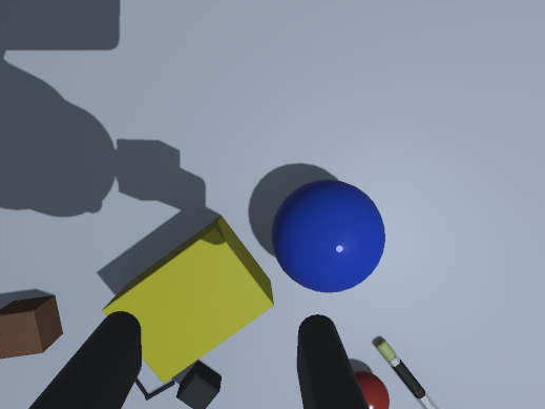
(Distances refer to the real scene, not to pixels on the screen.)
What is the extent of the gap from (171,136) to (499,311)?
260 mm

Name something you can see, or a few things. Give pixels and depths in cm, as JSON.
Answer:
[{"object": "hex key", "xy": [155, 392], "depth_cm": 27.6}, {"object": "block", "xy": [194, 299], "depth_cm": 22.4}, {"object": "ball", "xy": [328, 236], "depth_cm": 20.4}, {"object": "pencil", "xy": [424, 400], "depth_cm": 28.2}, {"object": "cube", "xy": [200, 387], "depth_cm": 25.9}]

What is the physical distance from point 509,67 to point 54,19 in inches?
11.53

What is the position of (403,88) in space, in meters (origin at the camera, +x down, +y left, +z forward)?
(-0.076, -0.086, 0.261)

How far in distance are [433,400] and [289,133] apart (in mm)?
221

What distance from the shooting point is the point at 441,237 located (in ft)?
0.905

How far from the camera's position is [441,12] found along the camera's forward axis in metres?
0.256

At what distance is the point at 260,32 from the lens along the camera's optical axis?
0.252 m

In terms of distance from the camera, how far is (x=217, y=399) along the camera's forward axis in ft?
0.927

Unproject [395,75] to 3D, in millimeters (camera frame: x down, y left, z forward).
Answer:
(-84, -80, 260)

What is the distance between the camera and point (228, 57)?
25.3 cm

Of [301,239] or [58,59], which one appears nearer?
[301,239]

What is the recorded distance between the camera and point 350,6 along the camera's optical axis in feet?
0.830

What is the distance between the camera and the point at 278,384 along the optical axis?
283 mm

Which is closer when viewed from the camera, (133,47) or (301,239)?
(301,239)

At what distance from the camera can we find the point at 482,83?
0.264 meters

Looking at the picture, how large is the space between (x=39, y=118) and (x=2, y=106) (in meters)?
0.023
